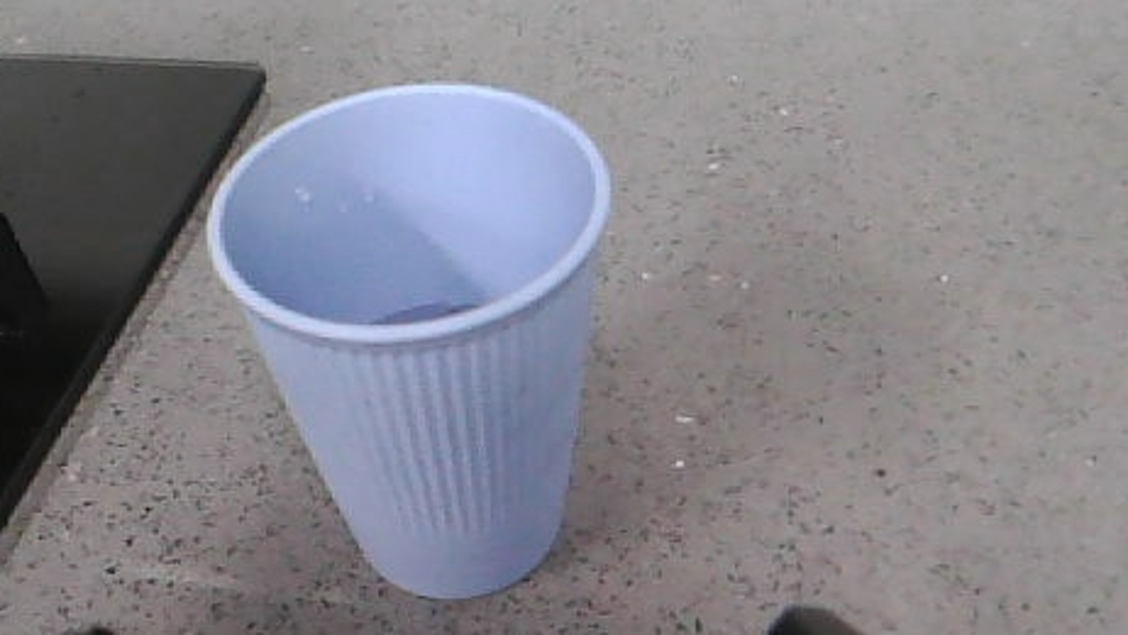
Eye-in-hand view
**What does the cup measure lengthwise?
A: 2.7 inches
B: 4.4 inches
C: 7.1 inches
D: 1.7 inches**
B: 4.4 inches

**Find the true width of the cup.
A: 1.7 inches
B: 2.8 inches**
B: 2.8 inches

